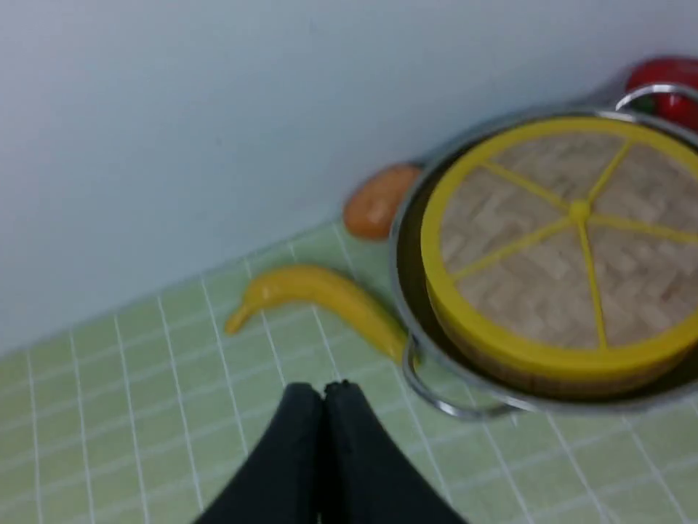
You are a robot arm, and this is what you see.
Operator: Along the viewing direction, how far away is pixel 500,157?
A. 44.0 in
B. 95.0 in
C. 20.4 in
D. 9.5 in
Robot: C
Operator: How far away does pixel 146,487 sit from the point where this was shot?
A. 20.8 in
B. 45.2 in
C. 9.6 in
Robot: A
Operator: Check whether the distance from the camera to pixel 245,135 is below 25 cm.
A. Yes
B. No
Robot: B
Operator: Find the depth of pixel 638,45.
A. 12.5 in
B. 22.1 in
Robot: B
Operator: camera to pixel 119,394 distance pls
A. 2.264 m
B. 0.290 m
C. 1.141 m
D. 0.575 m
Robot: D
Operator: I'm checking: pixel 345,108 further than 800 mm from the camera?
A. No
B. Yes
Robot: A
